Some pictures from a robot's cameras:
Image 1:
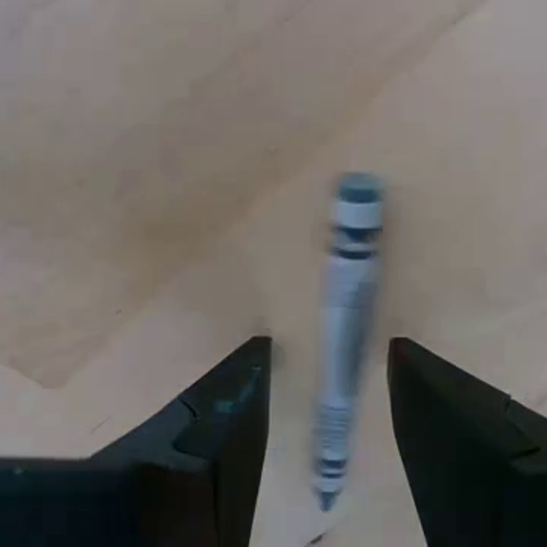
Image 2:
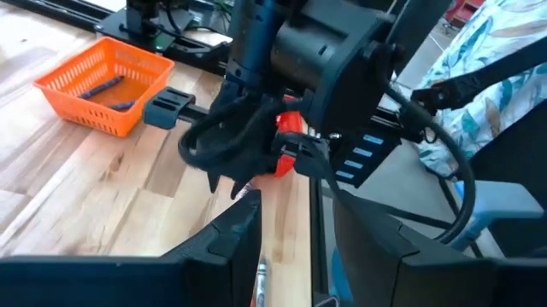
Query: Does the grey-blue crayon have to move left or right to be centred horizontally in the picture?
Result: Right
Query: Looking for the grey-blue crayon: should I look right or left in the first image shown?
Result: Right
